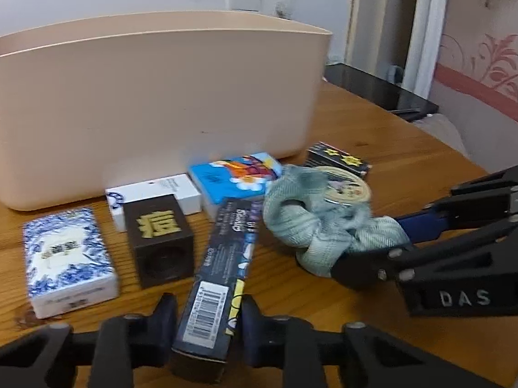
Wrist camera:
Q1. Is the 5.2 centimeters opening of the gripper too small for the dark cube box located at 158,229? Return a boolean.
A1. false

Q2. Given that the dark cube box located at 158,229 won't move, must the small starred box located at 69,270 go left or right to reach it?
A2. right

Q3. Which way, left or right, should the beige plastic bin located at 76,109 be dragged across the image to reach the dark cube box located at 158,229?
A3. right

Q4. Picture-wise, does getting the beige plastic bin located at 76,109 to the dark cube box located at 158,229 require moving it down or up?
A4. down

